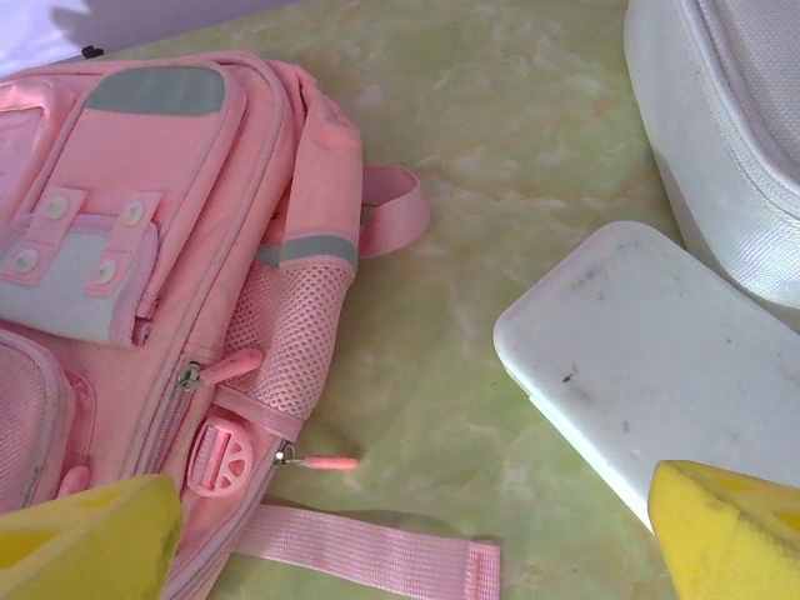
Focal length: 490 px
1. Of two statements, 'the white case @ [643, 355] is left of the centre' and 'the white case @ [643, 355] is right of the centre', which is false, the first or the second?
The first
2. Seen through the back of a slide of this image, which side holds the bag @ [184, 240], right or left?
Right
